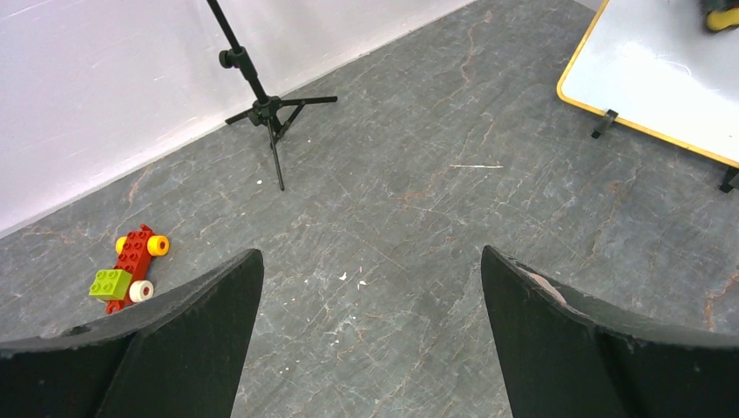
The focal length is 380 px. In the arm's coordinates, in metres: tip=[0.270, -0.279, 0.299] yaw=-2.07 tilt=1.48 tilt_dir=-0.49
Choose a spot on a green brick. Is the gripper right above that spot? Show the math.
Green brick: at (109, 289)
Going straight down, the gripper lands at: (413, 383)
Error right in the image ~ -0.345 m
Error up in the image ~ 0.104 m
Image right, in the arm's axes = (cos(yaw), sin(yaw)) = (cos(-2.07), sin(-2.07)) = (-0.479, -0.878)
Image up, in the arm's axes = (-sin(yaw), cos(yaw)) = (0.878, -0.479)
Move = error right * image right + error up * image up = -0.345 * (-0.479, -0.878) + 0.104 * (0.878, -0.479) = (0.257, 0.253) m
Target = tip + move = (0.270, -0.279) + (0.257, 0.253) = (0.527, -0.026) m
Distance to move = sqrt(0.257**2 + 0.253**2) = 0.361 m
Lined up (within 0.02 m)? 0.361 >= 0.02, so no
